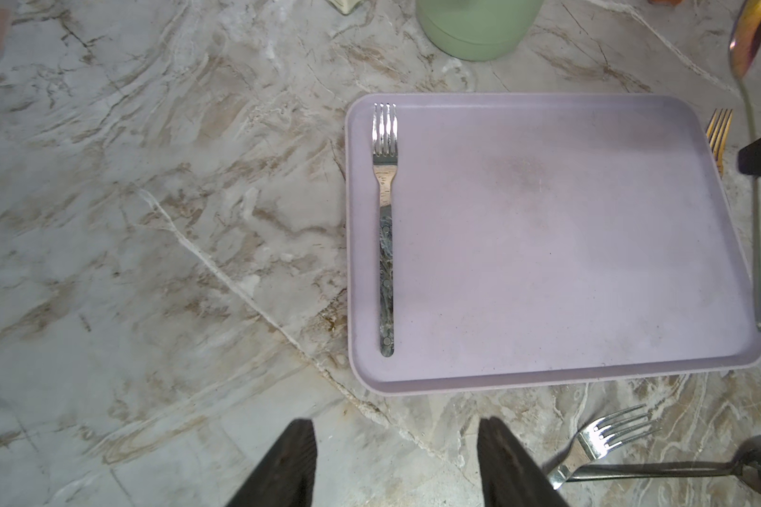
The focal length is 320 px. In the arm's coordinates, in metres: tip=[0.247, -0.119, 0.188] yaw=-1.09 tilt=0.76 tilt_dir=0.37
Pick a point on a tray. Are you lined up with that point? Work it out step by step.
Tray: pixel (565, 253)
Spot straight below the gripper: (379, 379)
Gap right in the image ≈ 0.175 m
Gap up in the image ≈ 0.105 m
Image right, in the arm's axes = (cos(yaw), sin(yaw)) = (cos(-1.09), sin(-1.09)) = (0.462, -0.887)
Image up, in the arm's axes = (-sin(yaw), cos(yaw)) = (0.887, 0.462)
Move = gap right × image right + gap up × image up = 0.175 × (0.462, -0.887) + 0.105 × (0.887, 0.462) = (0.174, -0.107) m
New position = tip + move = (0.247, -0.119) + (0.174, -0.107) = (0.421, -0.226) m
Length of the move = √(0.174² + (-0.107)²) = 0.204 m
Lined up (within 0.02 m)? 0.204 ≥ 0.02, so no
